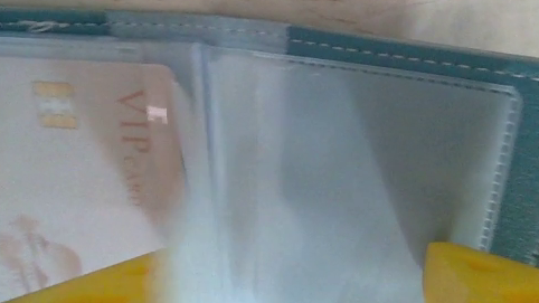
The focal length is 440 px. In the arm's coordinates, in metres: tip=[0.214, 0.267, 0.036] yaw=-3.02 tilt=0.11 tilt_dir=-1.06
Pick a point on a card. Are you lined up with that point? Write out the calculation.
Card: at (67, 163)
Spot straight below the gripper: (313, 212)
Error right in the picture ≈ -0.062 m
Error up in the picture ≈ 0.013 m
Picture right, in the arm's axes = (cos(yaw), sin(yaw)) = (cos(-3.02), sin(-3.02)) = (-0.993, -0.121)
Picture up, in the arm's axes = (-sin(yaw), cos(yaw)) = (0.121, -0.993)
Move = error right × picture right + error up × picture up = -0.062 × (-0.993, -0.121) + 0.013 × (0.121, -0.993) = (0.063, -0.005) m
Goal = tip + move = (0.214, 0.267) + (0.063, -0.005) = (0.277, 0.262) m
Distance to move = √(0.063² + (-0.005)²) = 0.063 m
Lined up (within 0.02 m)? 0.063 ≥ 0.02, so no
